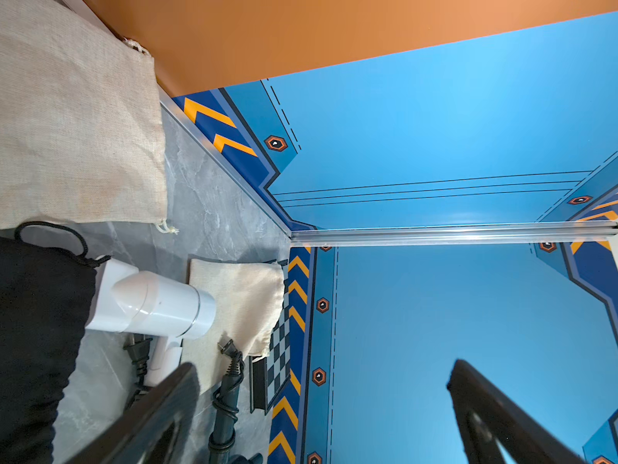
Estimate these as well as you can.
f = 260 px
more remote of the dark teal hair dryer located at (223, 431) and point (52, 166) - The dark teal hair dryer located at (223, 431)
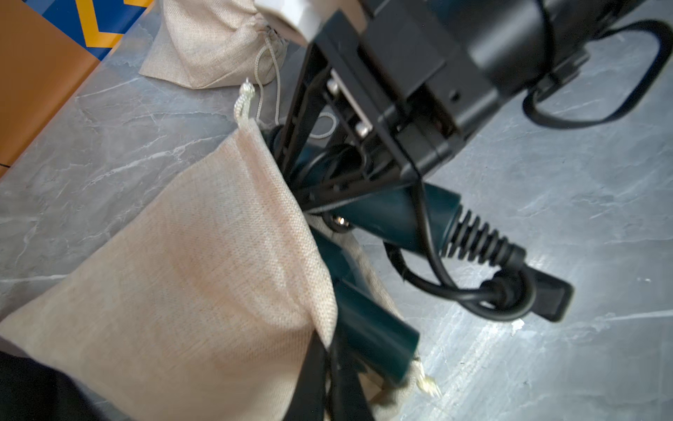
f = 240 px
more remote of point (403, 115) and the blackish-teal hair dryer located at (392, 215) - The blackish-teal hair dryer located at (392, 215)
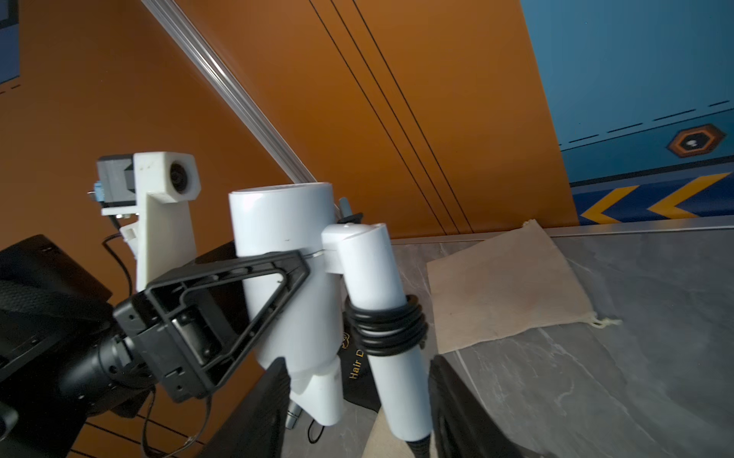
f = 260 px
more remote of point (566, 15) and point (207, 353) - Point (566, 15)
